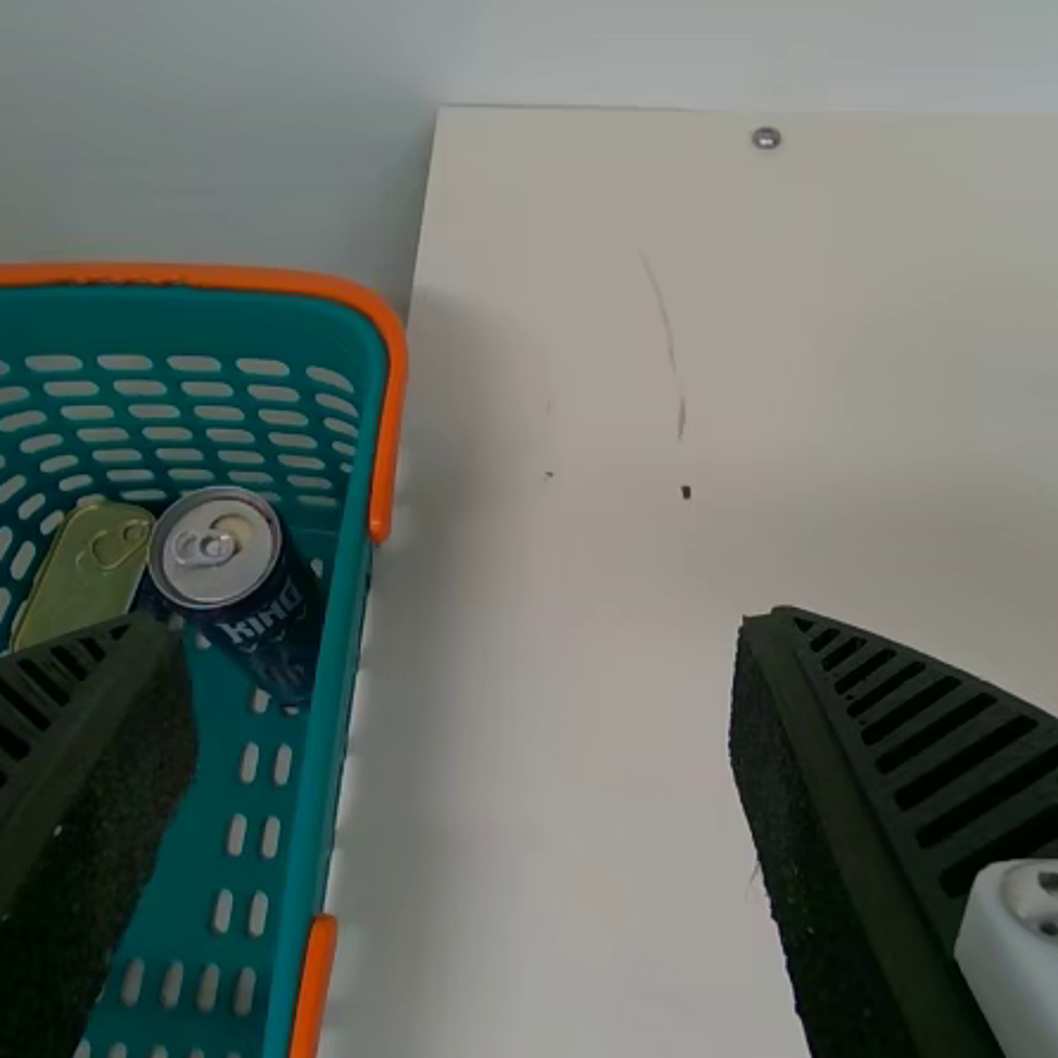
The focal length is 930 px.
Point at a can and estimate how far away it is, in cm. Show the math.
Position in the image: (226, 565)
Endpoints: (207, 637), (291, 546)
Apparent size = √((291 - 207)² + (637 - 546)²) = 124 px
Actual size ≈ 5.3 cm
Depth = focal length · actual size / apparent size = 930 · 5.3 / 124 = 39.8 cm
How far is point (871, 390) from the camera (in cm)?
40.7
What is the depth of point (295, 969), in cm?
25.8
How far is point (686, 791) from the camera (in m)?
0.342
